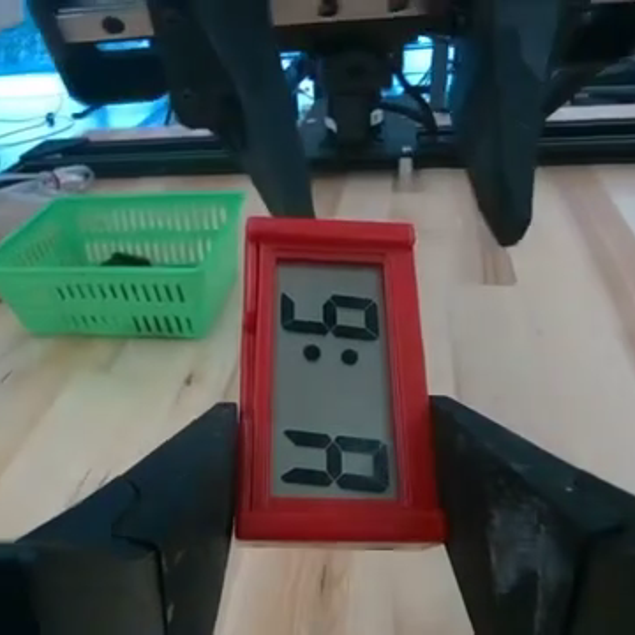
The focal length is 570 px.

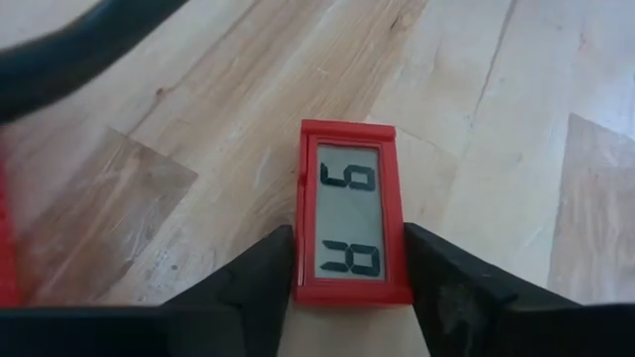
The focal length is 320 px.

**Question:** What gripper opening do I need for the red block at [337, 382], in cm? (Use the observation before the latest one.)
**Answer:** 3.4 centimeters

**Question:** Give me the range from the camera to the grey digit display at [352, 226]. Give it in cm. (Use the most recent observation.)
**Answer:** 9.8 centimeters

